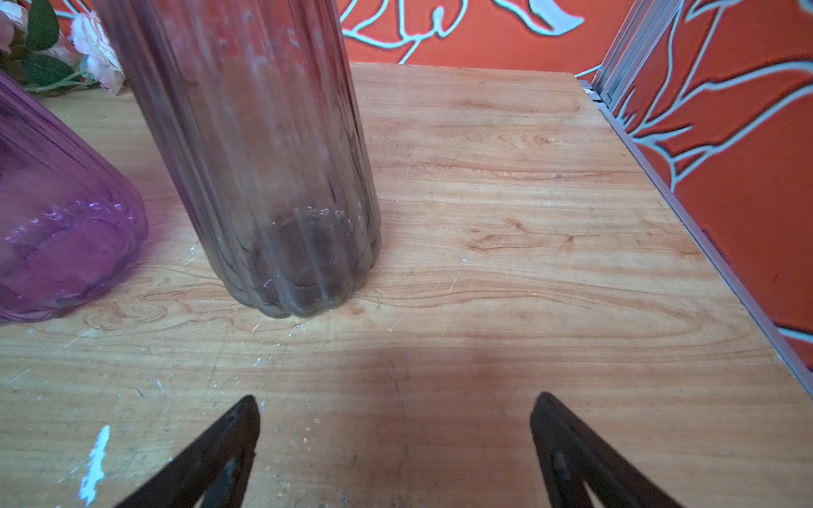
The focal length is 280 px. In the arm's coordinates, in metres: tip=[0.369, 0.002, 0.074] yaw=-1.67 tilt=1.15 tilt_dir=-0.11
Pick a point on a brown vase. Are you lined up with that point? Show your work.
Brown vase: pixel (263, 154)
Going straight down, the gripper lands at: (395, 440)
Error right in the image ≈ -0.052 m
Error up in the image ≈ 0.070 m
Image right, in the arm's axes = (cos(yaw), sin(yaw)) = (cos(-1.67), sin(-1.67)) = (-0.099, -0.995)
Image up, in the arm's axes = (-sin(yaw), cos(yaw)) = (0.995, -0.099)
Move = error right × image right + error up × image up = -0.052 × (-0.099, -0.995) + 0.070 × (0.995, -0.099) = (0.075, 0.045) m
New position = tip + move = (0.369, 0.002) + (0.075, 0.045) = (0.444, 0.047) m
Length of the move = √(0.075² + 0.045²) = 0.087 m
Lined up (within 0.02 m)? 0.087 ≥ 0.02, so no
